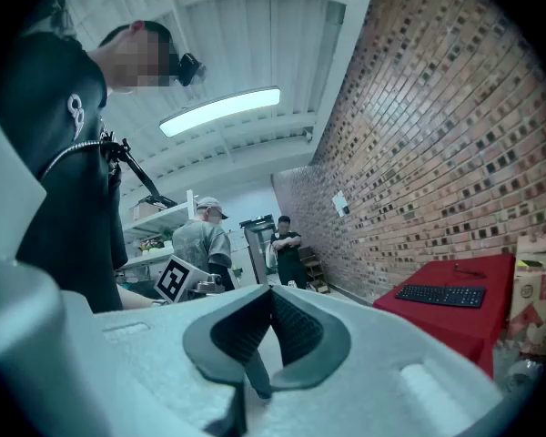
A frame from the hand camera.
- Assess if the point at column 170, row 168 is at a larger distance from the camera than the point at column 360, row 289.
a) Yes b) No
- a
- What is the distance between the point at column 248, row 240 and the point at column 275, row 205, measured point to point?
a) 8.82 m b) 4.60 m c) 2.40 m
- c
- If I'm looking through this camera, how far away is the point at column 248, row 240?
a) 2.68 m b) 5.16 m c) 1.39 m
- a
- the depth at the point at column 324, row 96?
a) 0.67 m b) 1.31 m c) 0.35 m
- b
